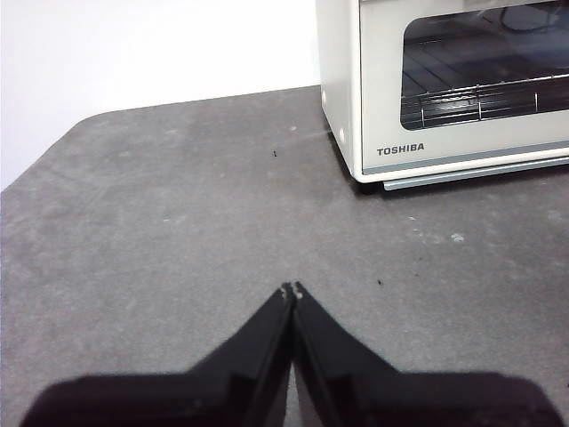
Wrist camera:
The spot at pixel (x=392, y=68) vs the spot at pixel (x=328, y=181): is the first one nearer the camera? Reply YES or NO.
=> YES.
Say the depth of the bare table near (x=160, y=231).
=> 39.2 cm.
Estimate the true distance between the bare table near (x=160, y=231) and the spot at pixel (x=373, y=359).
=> 34.2 cm.
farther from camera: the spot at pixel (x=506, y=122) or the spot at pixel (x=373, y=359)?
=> The spot at pixel (x=506, y=122).
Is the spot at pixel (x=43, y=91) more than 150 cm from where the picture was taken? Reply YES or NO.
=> NO.
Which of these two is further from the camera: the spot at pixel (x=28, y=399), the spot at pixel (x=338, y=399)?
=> The spot at pixel (x=28, y=399).
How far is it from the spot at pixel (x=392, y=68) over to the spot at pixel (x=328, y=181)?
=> 14.7 cm.
